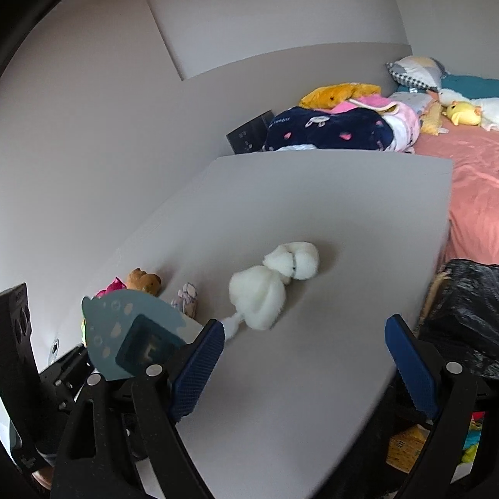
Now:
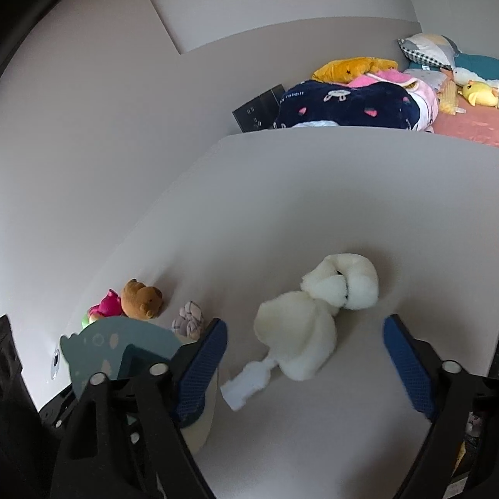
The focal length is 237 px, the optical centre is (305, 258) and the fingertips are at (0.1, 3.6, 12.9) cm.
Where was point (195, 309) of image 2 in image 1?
[191, 289]
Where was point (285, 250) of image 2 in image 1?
[258, 244]
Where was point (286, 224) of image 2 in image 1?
[261, 225]
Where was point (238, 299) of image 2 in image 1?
[223, 278]
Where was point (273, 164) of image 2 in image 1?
[256, 182]
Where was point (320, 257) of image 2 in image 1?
[279, 244]
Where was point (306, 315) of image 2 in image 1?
[264, 281]
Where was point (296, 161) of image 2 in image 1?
[274, 179]
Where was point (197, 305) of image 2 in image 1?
[193, 285]
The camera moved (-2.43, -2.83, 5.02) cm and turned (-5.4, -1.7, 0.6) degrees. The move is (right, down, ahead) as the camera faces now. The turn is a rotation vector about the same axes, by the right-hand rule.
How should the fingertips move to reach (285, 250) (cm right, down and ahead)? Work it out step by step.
Same point in image 1: (258, 244)
Lens distortion: small
Corrected for the turn = (258, 244) rotated by (5.4, 1.7, -0.6) degrees = (265, 222)
Disparity in y = 222 - 250 = -28 px
Pixels from centre = 222 - 258 = -36 px
Depth = (focal length × move down - pixels from centre × move ahead) / disparity = (237 × (-2.83) - (-36) × 5.02) / (-28) = (-670.71 - (-180.72)) / (-28) = -489.99 / (-28) = 17.5 cm
Right of the camera = (x - centre x) × depth / focal length = (285 - 305) × 17.5 / 237 = -1.5 cm
Down from the camera = (y - centre y) × depth / focal length = (250 - 258) × 17.5 / 237 = -0.6 cm
Offset = (right, down, depth) - fingertips = (-1.5, -0.6, 17.5) - (0.1, 3.6, 12.9) = (-1.6, -4.2, 4.6) cm
Between the fingers? no
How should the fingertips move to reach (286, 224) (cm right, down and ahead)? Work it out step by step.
Same point in image 1: (261, 225)
Lens distortion: small
Corrected for the turn = (261, 225) rotated by (5.4, 1.7, -0.6) degrees = (267, 203)
Disparity in y = 203 - 224 = -21 px
Pixels from centre = 203 - 258 = -55 px
Depth = (focal length × move down - pixels from centre × move ahead) / disparity = (237 × (-2.83) - (-55) × 5.02) / (-21) = (-670.71 - (-276.1)) / (-21) = -394.61 / (-21) = 18.8 cm
Right of the camera = (x - centre x) × depth / focal length = (286 - 305) × 18.8 / 237 = -1.5 cm
Down from the camera = (y - centre y) × depth / focal length = (224 - 258) × 18.8 / 237 = -2.7 cm
Offset = (right, down, depth) - fingertips = (-1.5, -2.7, 18.8) - (0.1, 3.6, 12.9) = (-1.6, -6.3, 5.9) cm
Between the fingers? no
